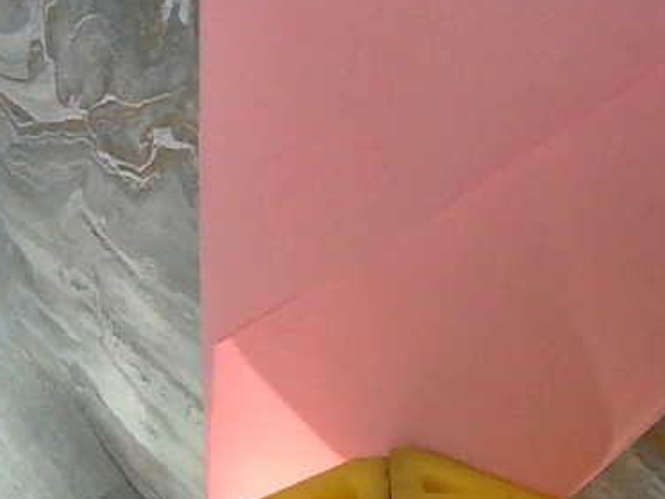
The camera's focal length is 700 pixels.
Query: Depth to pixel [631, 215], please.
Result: Approximately 6.2 cm.
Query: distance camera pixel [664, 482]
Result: Around 6.8 cm.
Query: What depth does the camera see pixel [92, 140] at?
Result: About 13.4 cm from the camera.
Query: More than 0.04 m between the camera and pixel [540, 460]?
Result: yep
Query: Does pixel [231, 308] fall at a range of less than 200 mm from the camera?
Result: yep
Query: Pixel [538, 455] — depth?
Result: 7.7 cm, roughly.
